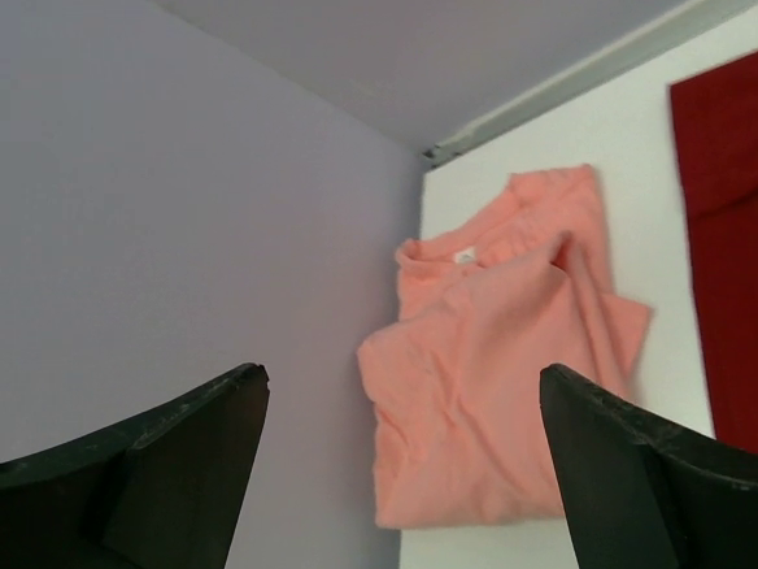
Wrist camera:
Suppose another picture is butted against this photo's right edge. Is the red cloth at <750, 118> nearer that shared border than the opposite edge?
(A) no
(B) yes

(B)

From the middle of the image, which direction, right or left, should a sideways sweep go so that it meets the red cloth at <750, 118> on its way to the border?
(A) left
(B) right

(B)

